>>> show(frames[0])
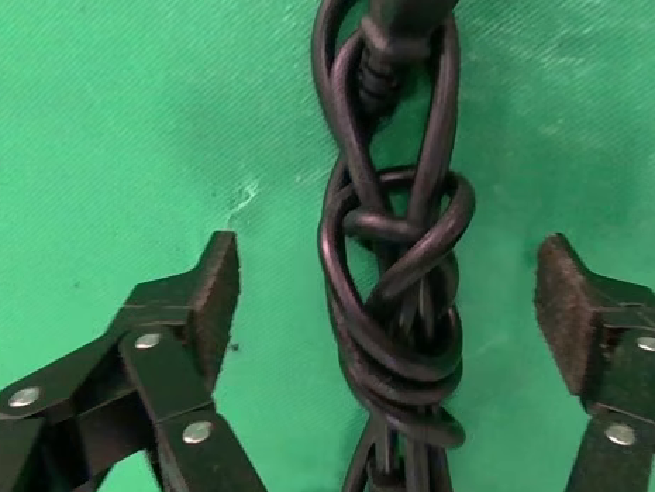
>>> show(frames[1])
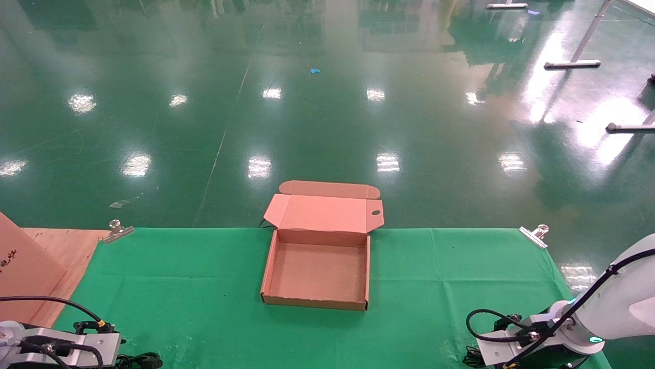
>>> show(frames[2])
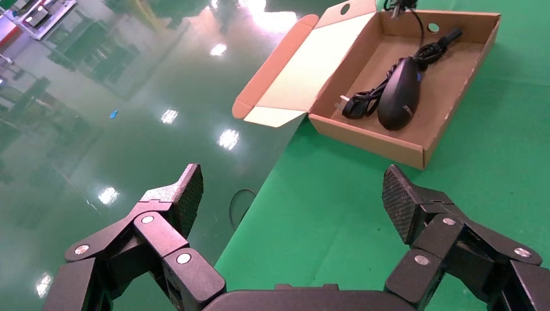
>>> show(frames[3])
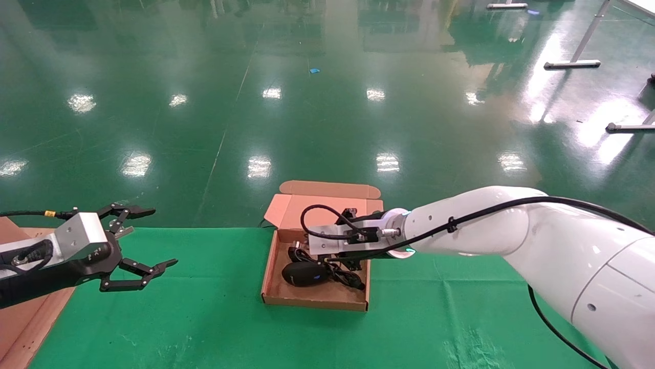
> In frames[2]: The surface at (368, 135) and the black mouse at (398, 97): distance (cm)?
7.1 centimetres
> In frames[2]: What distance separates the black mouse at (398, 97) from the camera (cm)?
39.4 centimetres
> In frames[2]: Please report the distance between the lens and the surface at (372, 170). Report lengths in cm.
41.0 centimetres
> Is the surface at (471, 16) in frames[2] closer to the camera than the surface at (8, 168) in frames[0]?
nope
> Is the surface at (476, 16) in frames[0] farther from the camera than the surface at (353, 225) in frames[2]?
nope
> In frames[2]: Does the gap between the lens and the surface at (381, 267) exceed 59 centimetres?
nope
